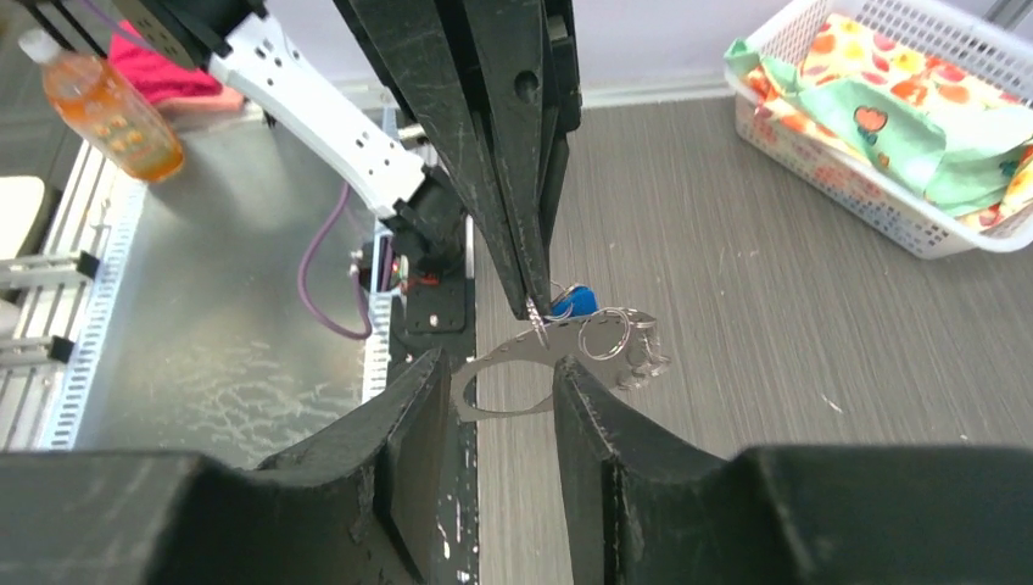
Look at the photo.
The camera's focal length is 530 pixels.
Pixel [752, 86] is 11.5 centimetres above the work surface.
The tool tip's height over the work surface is 42.6 centimetres.
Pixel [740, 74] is 11.7 centimetres above the work surface.
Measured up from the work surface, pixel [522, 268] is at 40.3 centimetres.
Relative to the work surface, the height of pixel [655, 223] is 0.0 centimetres.
